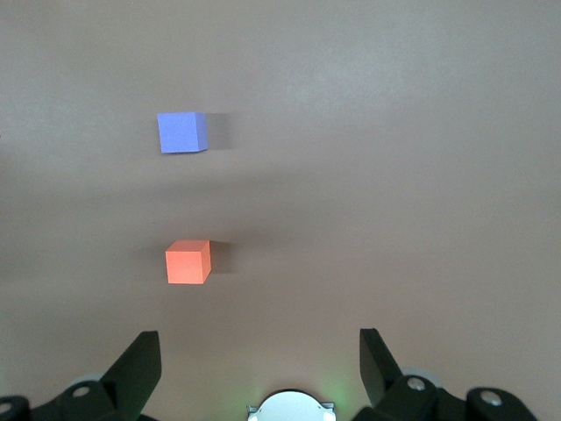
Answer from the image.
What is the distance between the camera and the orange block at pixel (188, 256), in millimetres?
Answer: 580 mm
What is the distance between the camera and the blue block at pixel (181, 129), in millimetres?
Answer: 520 mm
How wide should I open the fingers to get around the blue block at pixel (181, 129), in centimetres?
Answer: 7.3 cm
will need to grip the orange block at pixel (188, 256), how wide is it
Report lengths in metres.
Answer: 0.075 m
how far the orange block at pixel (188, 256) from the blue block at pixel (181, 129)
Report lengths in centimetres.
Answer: 21.2 cm
